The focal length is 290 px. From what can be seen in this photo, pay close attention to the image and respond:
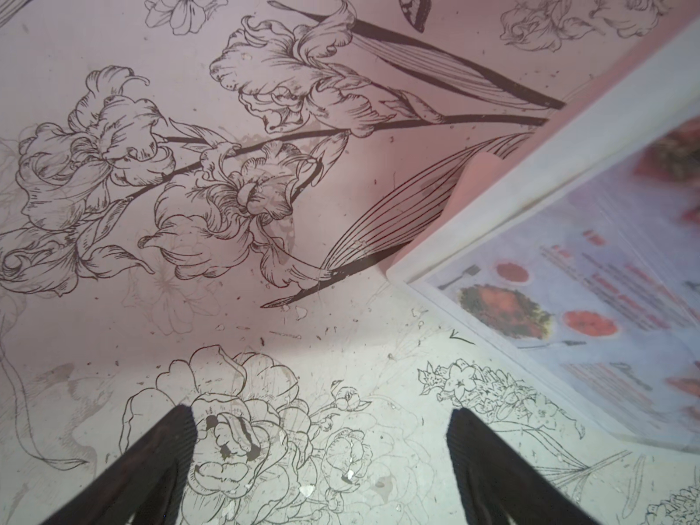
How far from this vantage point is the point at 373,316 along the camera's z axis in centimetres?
18.4

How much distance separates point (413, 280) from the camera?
17.1 cm

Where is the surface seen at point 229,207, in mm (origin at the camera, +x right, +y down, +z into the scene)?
(-75, -32, 177)

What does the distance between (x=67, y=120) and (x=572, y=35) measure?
35.8 centimetres

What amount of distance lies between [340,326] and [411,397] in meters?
0.058

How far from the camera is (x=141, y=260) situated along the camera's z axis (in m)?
0.165

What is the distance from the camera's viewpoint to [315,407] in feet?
0.564

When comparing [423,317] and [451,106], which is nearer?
[423,317]

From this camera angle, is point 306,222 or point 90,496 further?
point 306,222

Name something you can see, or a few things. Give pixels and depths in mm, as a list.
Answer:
- holder [485, 190]: 103 mm

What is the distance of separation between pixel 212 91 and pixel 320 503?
243 mm

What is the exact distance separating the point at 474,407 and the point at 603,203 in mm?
140

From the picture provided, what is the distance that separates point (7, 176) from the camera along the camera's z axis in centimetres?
15.7

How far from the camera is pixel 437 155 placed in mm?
204

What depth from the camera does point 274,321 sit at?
0.174 meters

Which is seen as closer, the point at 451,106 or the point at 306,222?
the point at 306,222

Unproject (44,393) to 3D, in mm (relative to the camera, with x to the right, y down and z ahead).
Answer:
(-168, 67, 148)

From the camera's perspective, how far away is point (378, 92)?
0.666 ft
